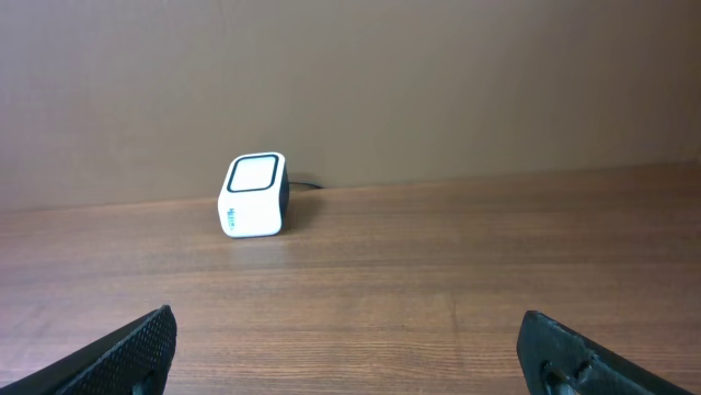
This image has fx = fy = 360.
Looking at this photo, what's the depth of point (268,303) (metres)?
About 0.383 metres.
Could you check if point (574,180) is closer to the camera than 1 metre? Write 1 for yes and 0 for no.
1
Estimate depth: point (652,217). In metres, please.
0.440 metres from the camera.
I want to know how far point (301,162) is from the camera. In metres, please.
Point (301,162) sits about 0.622 metres away.
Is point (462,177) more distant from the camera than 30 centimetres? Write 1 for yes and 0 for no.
1
